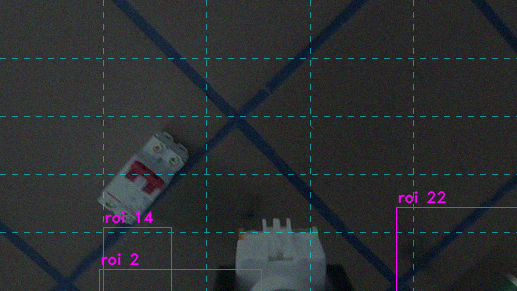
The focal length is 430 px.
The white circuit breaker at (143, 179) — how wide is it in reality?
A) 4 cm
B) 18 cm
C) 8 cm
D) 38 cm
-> A
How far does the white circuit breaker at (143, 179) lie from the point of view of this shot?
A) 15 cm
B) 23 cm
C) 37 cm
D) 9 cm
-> C
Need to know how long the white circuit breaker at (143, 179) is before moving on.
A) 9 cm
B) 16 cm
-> A
